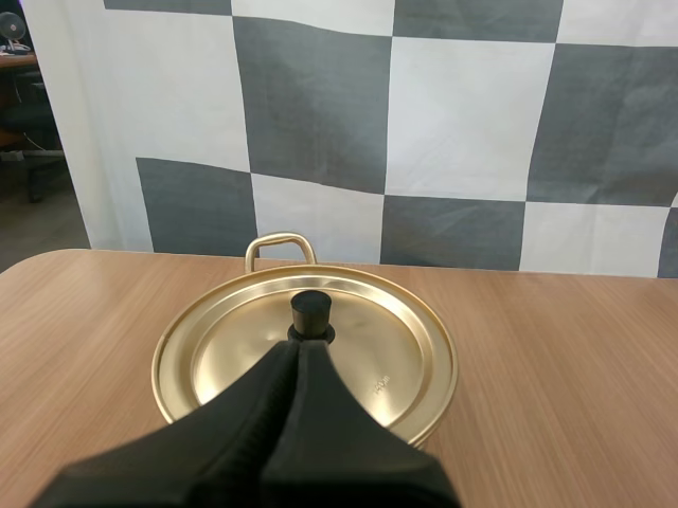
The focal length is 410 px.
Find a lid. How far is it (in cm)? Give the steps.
Position in the image: (381, 365)
Opposite edges: (172, 322), (454, 348)
Apparent size = √((454 - 172)² + (348 - 322)²) = 283 px
Actual size ≈ 17.1 cm
Distance = focal length · actual size / apparent size = 410 · 17.1 / 283 = 24.8 cm
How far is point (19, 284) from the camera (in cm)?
41.0
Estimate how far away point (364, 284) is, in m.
0.302
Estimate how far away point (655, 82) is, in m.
0.401
